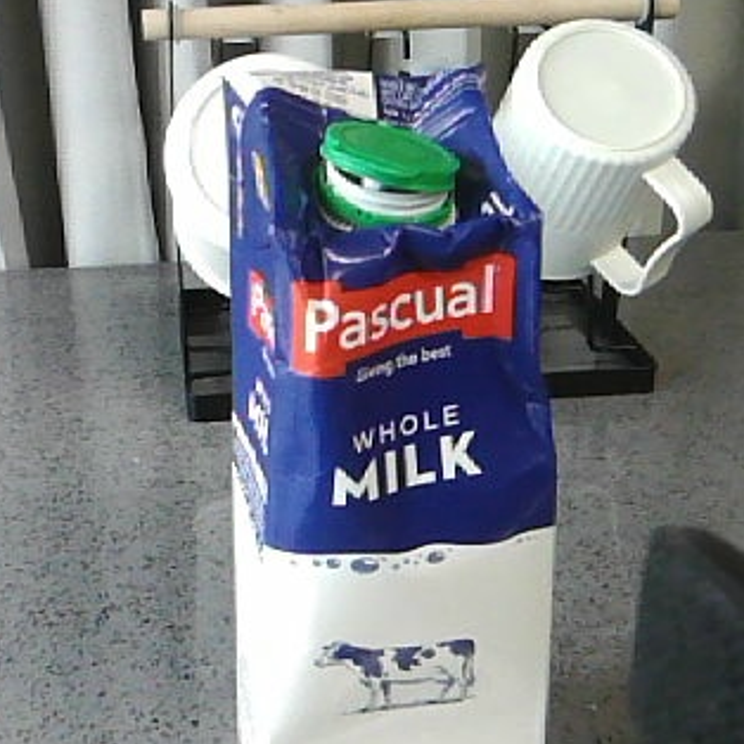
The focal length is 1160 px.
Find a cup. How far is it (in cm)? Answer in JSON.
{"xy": [600, 103], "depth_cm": 48.4}
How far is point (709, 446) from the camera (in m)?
0.511
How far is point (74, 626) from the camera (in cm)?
40.6
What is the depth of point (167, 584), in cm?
42.8
